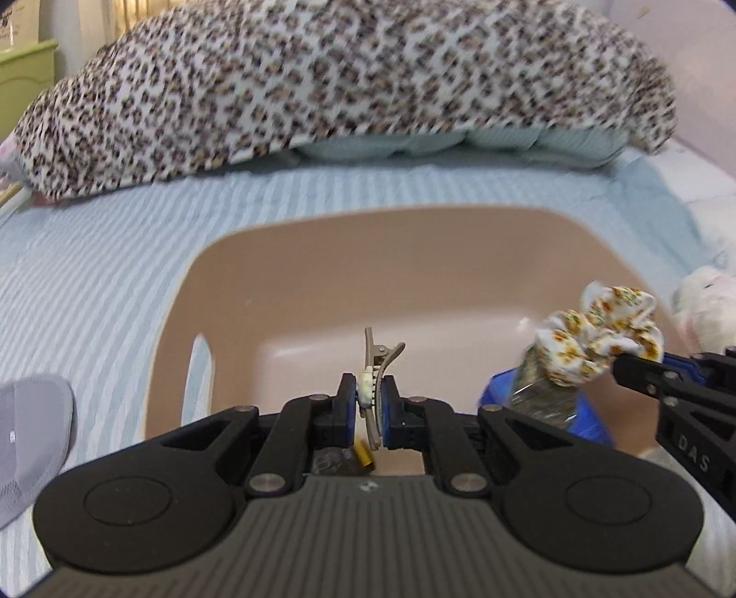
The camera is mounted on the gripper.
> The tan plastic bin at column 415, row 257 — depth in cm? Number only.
26.7
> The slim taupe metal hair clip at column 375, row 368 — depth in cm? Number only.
14.6
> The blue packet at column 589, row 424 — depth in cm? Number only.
20.1
